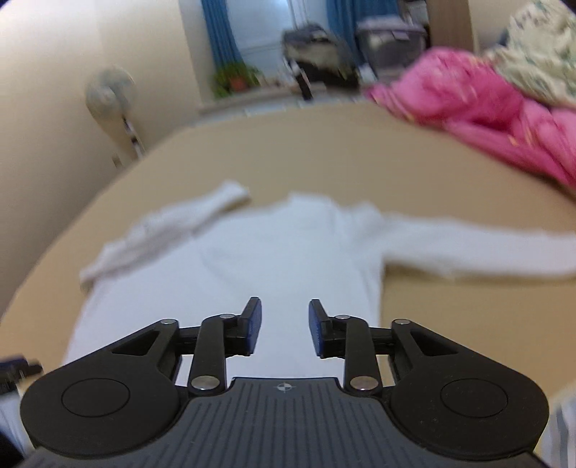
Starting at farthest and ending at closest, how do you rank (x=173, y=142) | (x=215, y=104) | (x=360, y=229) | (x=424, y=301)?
(x=215, y=104) → (x=173, y=142) → (x=360, y=229) → (x=424, y=301)

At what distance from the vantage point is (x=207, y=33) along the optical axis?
1942 millimetres

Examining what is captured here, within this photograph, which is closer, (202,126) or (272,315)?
(272,315)

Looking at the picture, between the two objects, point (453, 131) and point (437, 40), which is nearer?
point (453, 131)

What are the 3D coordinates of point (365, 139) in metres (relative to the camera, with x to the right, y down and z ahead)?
(0.262, -0.347, 0.848)

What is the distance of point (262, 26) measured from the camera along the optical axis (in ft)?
6.74

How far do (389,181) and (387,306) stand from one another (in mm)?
367

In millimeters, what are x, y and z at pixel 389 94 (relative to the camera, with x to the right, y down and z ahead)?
(468, -681, 1052)

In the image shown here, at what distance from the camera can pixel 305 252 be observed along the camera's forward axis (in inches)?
17.19

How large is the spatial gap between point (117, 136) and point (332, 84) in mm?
1851

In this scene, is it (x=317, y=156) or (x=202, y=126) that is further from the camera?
(x=202, y=126)

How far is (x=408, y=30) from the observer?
1.47 meters

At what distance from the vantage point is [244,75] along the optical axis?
82.24 inches

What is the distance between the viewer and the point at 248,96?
1.94 m

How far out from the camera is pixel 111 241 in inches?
23.15

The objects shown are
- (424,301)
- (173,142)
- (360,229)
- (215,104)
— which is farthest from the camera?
(215,104)

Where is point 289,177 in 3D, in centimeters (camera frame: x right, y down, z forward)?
(0.3, -16.7, 68.6)

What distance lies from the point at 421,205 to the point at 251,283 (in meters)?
0.37

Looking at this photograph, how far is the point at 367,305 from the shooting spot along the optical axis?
337 mm

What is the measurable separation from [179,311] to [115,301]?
0.15m

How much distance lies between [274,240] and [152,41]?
2247mm

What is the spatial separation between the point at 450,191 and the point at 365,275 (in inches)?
13.56

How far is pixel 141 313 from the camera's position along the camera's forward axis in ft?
1.25
